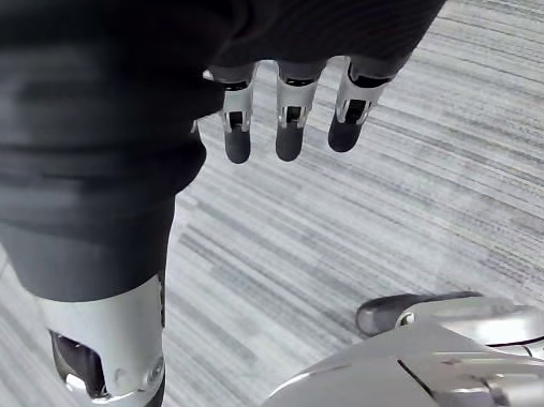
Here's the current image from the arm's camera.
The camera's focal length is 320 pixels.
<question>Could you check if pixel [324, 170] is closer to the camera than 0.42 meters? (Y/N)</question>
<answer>N</answer>
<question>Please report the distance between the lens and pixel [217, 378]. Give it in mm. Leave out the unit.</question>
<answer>576</answer>
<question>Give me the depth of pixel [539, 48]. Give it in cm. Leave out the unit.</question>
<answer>60.8</answer>
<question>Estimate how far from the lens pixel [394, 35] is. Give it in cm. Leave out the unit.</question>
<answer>9.5</answer>
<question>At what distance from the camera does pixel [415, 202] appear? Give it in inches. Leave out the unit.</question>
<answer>23.1</answer>
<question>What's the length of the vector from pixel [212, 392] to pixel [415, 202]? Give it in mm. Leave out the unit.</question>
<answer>503</answer>
